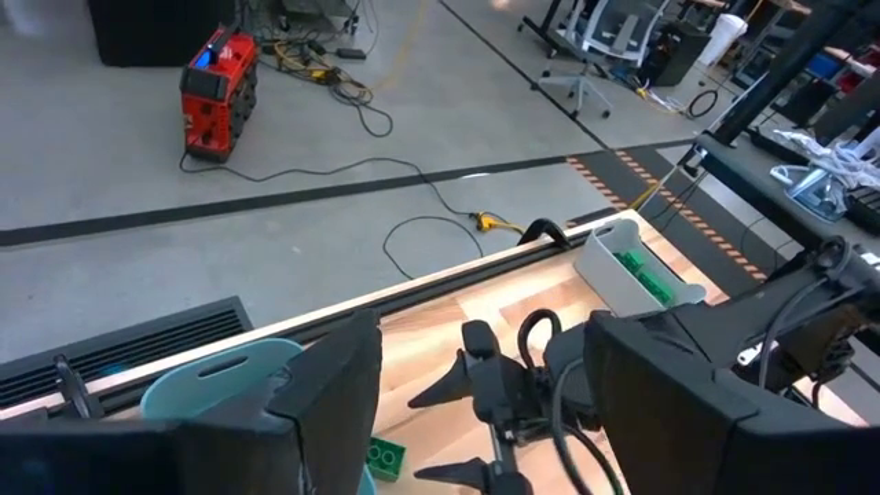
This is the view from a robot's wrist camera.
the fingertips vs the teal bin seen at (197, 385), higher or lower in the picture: higher
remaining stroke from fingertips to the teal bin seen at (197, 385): 25.5 cm
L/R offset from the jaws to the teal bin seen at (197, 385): 24.6 cm left
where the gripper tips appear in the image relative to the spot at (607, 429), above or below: above
